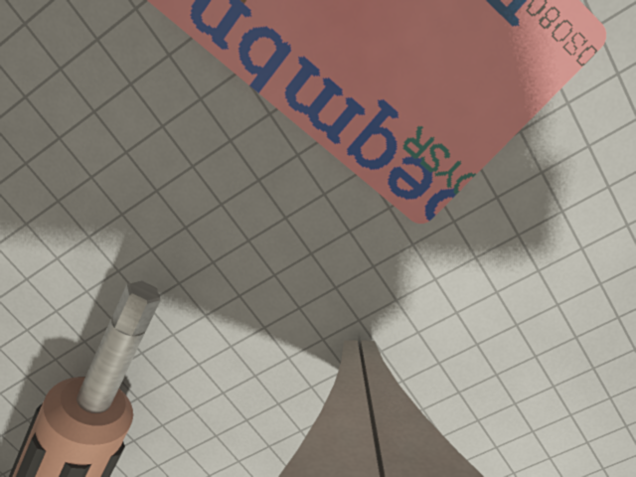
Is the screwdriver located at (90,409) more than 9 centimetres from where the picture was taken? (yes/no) Yes
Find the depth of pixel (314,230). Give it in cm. 12.6 centimetres
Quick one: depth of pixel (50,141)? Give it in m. 0.122 metres
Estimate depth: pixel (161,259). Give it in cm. 13.1 centimetres
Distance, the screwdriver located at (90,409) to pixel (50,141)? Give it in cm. 6.4 centimetres
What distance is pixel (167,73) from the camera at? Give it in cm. 11.5 centimetres
